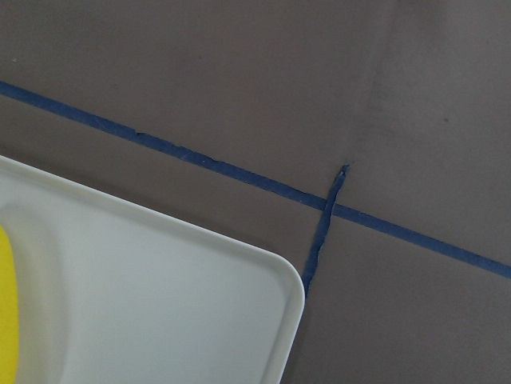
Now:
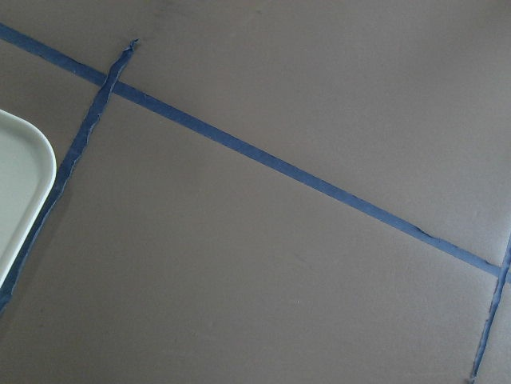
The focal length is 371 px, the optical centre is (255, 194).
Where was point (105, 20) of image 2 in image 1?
[320, 150]
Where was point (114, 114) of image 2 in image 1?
[337, 235]
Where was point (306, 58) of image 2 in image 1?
[494, 155]
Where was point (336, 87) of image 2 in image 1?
out of view
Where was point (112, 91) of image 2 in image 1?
[333, 214]
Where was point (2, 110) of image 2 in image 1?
[249, 244]
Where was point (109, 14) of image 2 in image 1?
[322, 145]
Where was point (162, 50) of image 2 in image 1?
[369, 169]
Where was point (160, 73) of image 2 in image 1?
[369, 191]
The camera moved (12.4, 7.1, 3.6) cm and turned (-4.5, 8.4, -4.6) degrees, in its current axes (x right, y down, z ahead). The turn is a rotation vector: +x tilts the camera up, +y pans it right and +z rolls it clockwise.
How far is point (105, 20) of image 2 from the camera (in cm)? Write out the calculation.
Match in image 1: (320, 150)
Lens distortion: small
With the camera's turn undone = (320, 150) rotated by (4.5, -8.4, 4.6) degrees = (270, 124)
Shift in x = 270 - 105 = 165 px
Pixels from centre = 270 - 255 = 15 px
Depth = (focal length · move right - pixels from centre · move ahead) / shift = (371 · 12.4 - 15 · 3.6) / 165 = (4600.4 - 54) / 165 = 4546.4 / 165 = 27.6 cm
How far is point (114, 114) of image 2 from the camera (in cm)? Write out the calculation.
Match in image 1: (337, 235)
Lens distortion: small
With the camera's turn undone = (337, 235) rotated by (4.5, -8.4, 4.6) degrees = (279, 209)
Shift in x = 279 - 114 = 165 px
Pixels from centre = 279 - 255 = 24 px
Depth = (focal length · move right - pixels from centre · move ahead) / shift = (371 · 12.4 - 24 · 3.6) / 165 = (4600.4 - 86.4) / 165 = 4514 / 165 = 27.4 cm
